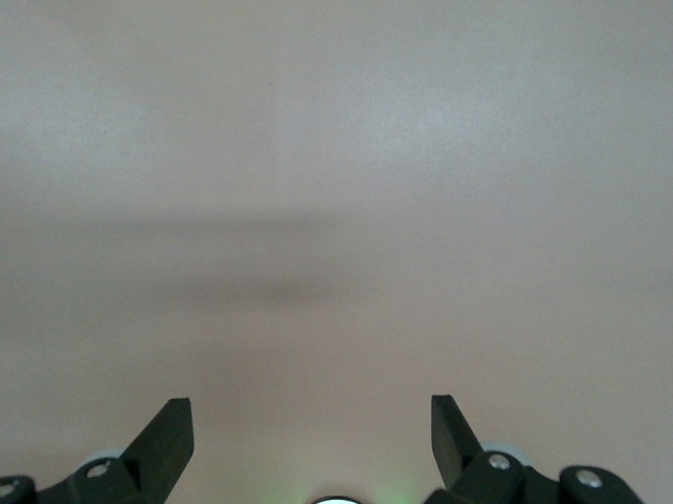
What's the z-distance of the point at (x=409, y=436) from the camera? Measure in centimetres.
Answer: ~67.5 cm
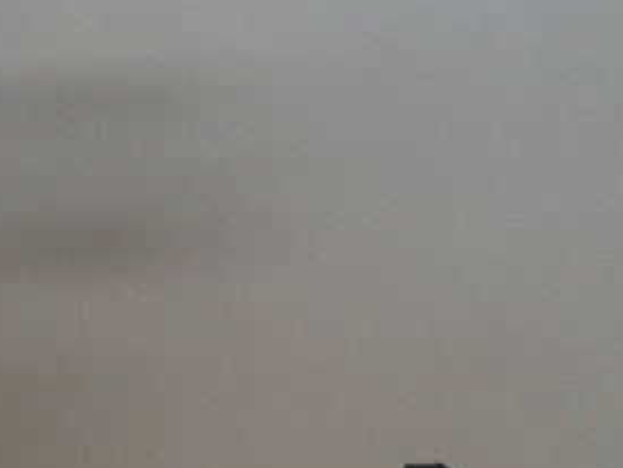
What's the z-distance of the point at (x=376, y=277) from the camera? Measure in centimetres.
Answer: ~64.3 cm
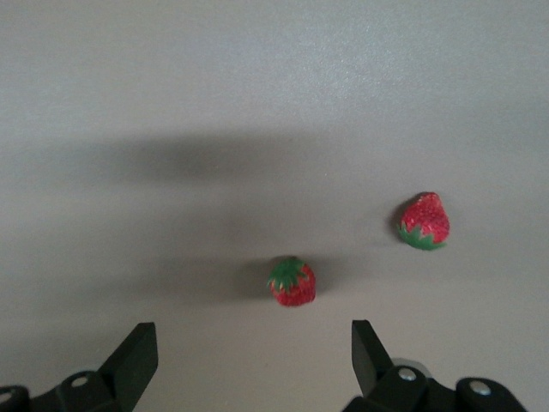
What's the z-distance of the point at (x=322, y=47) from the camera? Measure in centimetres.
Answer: ~19.6 cm
